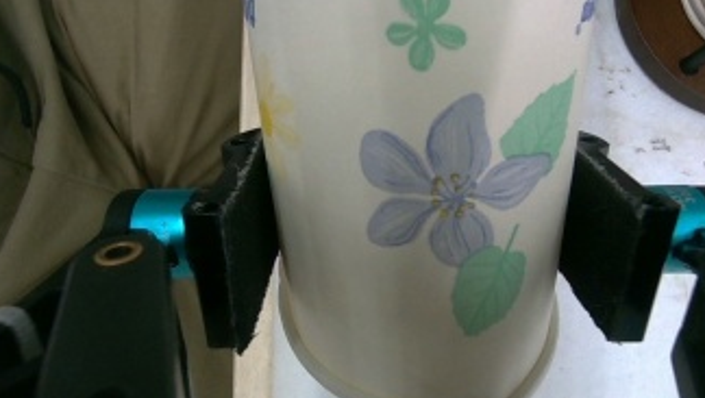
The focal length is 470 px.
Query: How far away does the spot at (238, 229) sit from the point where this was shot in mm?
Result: Measured from the camera, the spot at (238, 229) is 79 mm away.
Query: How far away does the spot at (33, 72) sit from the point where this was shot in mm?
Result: Measured from the camera, the spot at (33, 72) is 278 mm away.
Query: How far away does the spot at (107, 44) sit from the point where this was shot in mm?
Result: Measured from the camera, the spot at (107, 44) is 307 mm away.
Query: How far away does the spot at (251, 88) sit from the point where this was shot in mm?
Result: Measured from the camera, the spot at (251, 88) is 200 mm away.
